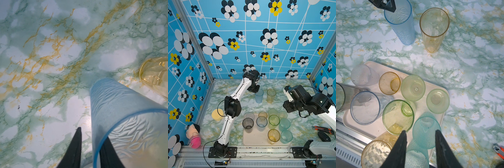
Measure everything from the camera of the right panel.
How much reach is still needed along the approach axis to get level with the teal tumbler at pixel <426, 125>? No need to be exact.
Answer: 12 cm in the pointing direction.
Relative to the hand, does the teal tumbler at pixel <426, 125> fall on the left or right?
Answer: Right, that's it.
